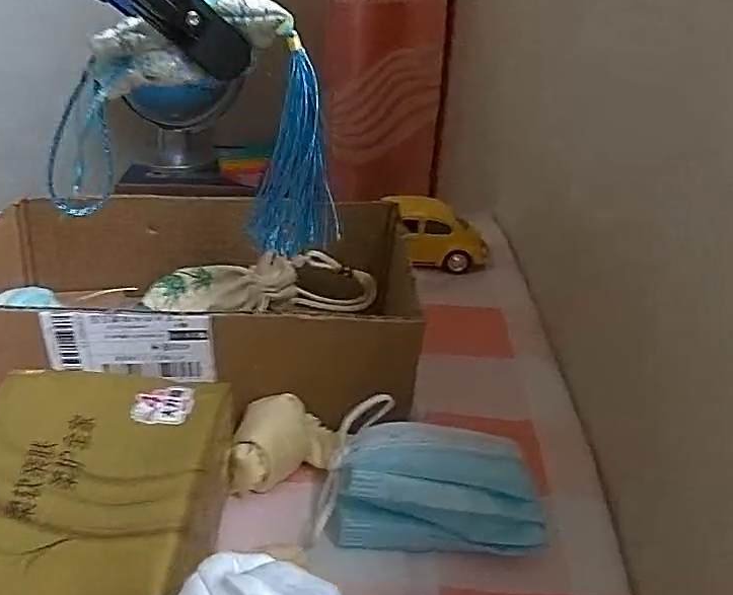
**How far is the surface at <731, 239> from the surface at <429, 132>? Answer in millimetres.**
750mm.

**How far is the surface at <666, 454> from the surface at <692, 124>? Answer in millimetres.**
139mm.

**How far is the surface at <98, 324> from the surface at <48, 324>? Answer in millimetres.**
24mm.

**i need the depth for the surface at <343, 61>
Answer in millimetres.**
928mm.

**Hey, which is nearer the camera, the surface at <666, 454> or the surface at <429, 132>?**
The surface at <666, 454>.

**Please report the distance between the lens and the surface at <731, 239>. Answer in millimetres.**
260mm.

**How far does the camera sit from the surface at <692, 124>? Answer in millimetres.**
296mm.

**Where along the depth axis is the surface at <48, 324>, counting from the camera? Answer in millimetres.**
320mm.

